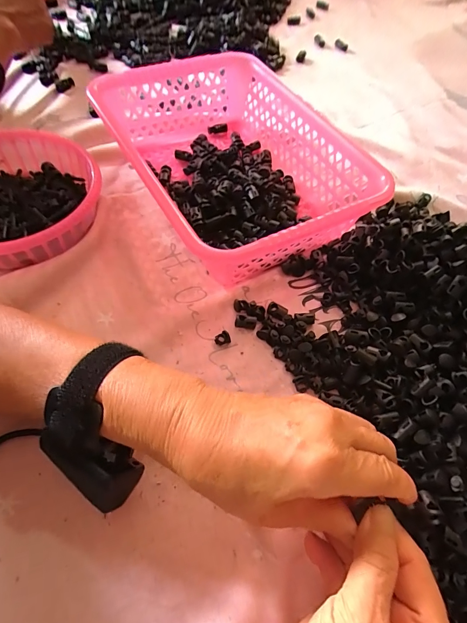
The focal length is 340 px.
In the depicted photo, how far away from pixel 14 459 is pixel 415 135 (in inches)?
24.40

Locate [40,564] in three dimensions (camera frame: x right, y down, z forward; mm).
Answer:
(-126, 166, 217)

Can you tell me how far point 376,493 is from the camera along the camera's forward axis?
0.17 meters

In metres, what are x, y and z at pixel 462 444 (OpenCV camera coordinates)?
(0.168, 0.097, 0.234)

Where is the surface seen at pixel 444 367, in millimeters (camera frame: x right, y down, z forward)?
(179, 48, 278)

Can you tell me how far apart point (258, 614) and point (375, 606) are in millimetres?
91

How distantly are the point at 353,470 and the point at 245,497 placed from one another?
0.06 m

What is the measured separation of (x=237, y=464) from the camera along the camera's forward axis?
0.544ft

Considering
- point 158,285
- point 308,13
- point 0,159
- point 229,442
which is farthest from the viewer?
point 308,13

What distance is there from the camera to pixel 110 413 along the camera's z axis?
0.19 meters

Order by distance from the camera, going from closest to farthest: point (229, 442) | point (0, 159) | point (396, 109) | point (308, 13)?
point (229, 442) → point (0, 159) → point (396, 109) → point (308, 13)

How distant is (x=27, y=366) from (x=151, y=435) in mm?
89

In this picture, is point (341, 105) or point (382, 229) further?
point (341, 105)

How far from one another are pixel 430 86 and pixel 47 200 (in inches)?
24.61

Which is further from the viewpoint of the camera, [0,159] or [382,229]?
[0,159]

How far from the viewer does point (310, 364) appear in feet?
0.94

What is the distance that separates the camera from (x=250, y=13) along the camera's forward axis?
645 millimetres

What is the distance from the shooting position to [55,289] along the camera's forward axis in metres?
0.33

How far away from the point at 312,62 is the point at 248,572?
2.443 ft

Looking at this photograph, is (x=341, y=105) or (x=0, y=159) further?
(x=341, y=105)

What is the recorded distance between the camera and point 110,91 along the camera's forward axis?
1.315 ft

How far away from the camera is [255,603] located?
202 mm

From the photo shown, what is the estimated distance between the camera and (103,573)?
21.7 cm
